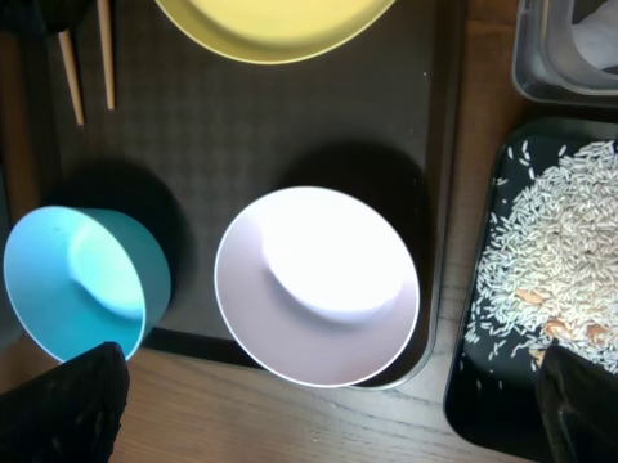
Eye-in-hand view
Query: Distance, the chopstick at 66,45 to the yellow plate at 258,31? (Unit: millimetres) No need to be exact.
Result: 146 mm
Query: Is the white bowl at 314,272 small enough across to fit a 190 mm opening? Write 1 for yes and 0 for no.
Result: 1
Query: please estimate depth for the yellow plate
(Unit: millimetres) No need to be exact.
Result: 255 mm
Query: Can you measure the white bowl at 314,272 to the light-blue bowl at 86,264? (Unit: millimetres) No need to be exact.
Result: 193 mm
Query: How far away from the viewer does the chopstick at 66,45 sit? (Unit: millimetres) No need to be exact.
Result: 291 mm
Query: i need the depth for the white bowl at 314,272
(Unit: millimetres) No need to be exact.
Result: 277 mm
